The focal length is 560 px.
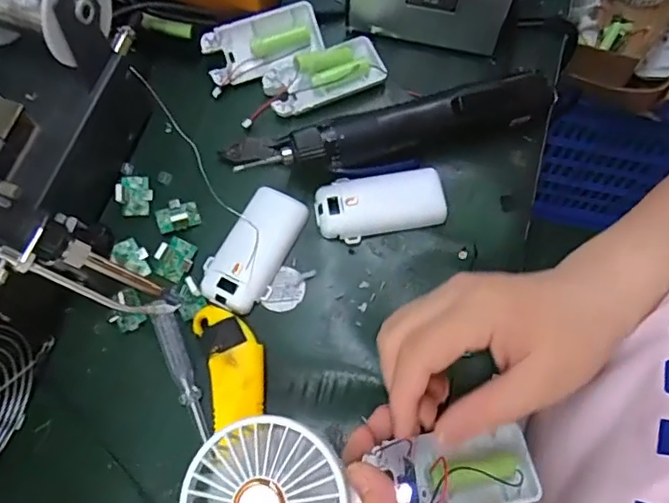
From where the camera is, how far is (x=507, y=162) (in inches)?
16.87

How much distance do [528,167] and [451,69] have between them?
0.109 metres

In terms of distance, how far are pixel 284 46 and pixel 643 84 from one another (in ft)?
1.960

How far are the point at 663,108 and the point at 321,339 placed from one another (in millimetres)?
710

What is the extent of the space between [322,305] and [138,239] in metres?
0.145

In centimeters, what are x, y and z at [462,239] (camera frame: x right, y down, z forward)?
(9.3, -0.8, 40.7)

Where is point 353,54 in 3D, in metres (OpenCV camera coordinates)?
(0.015, -0.160, 0.452)

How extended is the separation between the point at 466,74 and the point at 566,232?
0.778 m

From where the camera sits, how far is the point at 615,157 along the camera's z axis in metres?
0.958

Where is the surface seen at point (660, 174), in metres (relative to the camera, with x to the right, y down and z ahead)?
(0.569, -0.135, 0.972)

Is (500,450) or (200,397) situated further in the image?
(200,397)

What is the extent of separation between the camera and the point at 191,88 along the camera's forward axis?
0.446m

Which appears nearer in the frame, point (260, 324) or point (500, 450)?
point (500, 450)

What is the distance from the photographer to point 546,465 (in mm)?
312

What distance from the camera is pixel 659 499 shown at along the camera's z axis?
247mm

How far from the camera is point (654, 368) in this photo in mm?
276

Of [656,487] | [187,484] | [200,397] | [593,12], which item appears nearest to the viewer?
[656,487]

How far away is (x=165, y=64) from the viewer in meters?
0.459

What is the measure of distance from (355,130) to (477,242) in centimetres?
12.0

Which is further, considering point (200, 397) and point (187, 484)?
point (200, 397)

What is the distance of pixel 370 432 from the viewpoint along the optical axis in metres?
0.312

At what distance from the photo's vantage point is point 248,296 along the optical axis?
1.275ft

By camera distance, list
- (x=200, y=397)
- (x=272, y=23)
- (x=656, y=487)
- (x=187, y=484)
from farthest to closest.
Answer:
1. (x=272, y=23)
2. (x=200, y=397)
3. (x=187, y=484)
4. (x=656, y=487)
